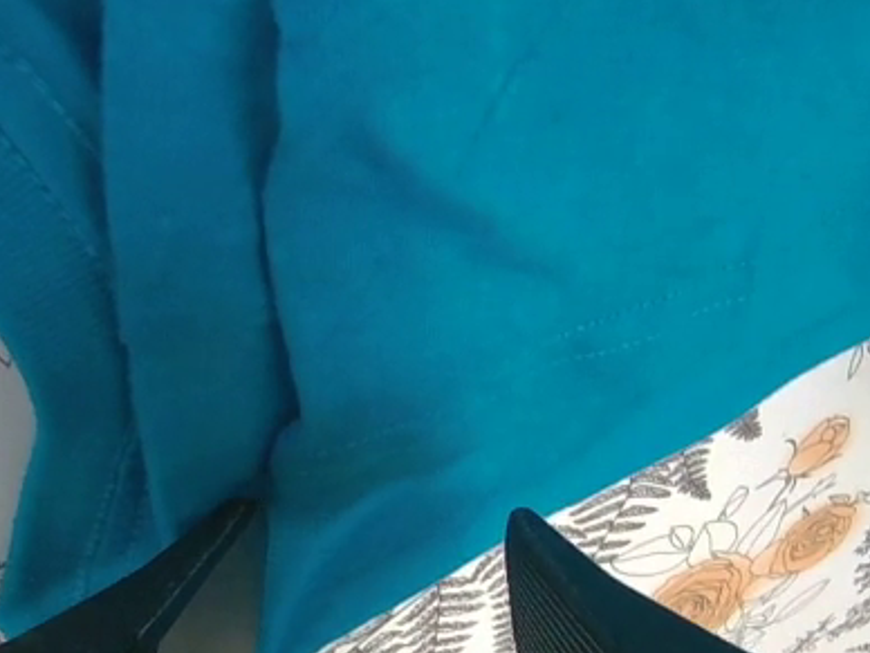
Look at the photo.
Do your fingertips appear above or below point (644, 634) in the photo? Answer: Above
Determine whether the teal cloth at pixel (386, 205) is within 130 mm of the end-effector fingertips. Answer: Yes
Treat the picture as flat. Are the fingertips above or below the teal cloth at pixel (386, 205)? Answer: Below
